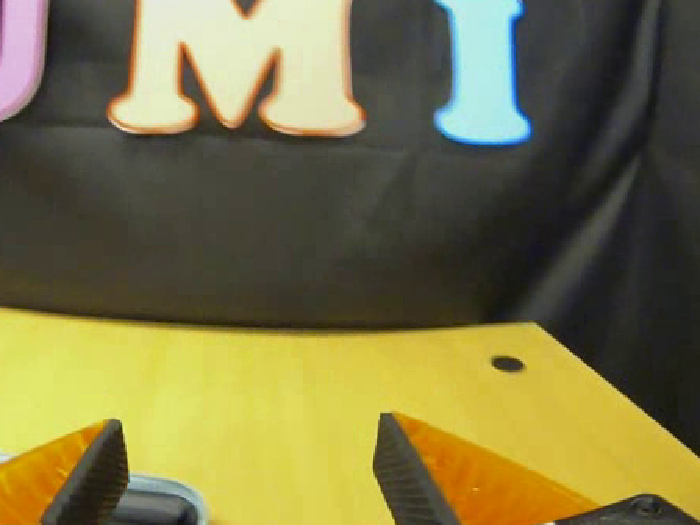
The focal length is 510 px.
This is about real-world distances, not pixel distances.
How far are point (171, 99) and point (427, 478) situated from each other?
0.605 meters

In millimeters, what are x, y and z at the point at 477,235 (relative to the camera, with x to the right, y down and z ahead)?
(197, -44, 750)

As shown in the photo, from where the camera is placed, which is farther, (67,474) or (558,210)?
(558,210)

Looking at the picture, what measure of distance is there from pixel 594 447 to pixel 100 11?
866 mm

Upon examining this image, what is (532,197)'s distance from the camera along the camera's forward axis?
0.756 m

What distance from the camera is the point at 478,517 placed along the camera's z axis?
94mm

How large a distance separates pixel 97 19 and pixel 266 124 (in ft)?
0.927

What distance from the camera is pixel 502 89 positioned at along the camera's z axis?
687 mm

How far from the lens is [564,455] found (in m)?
0.487

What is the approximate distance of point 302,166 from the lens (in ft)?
2.140

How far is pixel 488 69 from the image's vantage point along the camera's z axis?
67.2 centimetres

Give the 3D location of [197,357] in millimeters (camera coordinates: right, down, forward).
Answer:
(-193, 143, 617)

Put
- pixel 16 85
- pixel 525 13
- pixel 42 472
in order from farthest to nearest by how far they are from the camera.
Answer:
pixel 525 13, pixel 16 85, pixel 42 472

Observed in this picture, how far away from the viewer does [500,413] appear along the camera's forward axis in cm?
56.8

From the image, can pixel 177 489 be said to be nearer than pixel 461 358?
Yes

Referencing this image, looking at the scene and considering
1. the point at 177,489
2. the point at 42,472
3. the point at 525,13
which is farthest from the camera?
the point at 525,13

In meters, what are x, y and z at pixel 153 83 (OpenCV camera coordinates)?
(-0.246, -0.260, 0.565)

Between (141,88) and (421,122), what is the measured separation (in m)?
0.386

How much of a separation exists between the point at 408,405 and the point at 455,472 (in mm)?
479

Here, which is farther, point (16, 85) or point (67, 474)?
point (16, 85)

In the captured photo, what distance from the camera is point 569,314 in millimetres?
867

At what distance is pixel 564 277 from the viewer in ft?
2.757

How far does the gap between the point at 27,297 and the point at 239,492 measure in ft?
1.552
